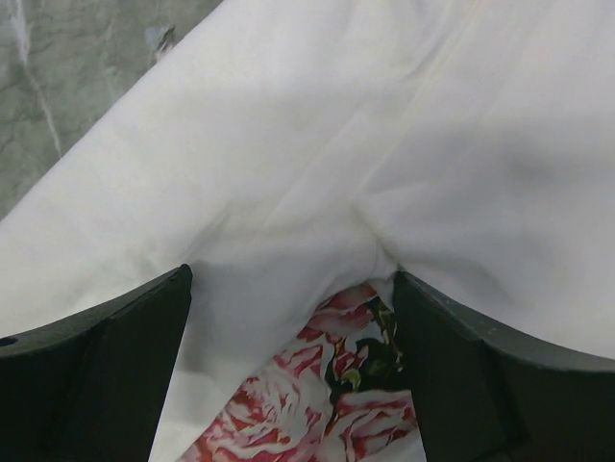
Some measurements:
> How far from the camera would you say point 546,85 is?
Approximately 15 centimetres
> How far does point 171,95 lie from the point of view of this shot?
Approximately 15 centimetres
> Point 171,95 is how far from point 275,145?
Approximately 4 centimetres
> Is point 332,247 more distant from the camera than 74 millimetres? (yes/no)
Yes
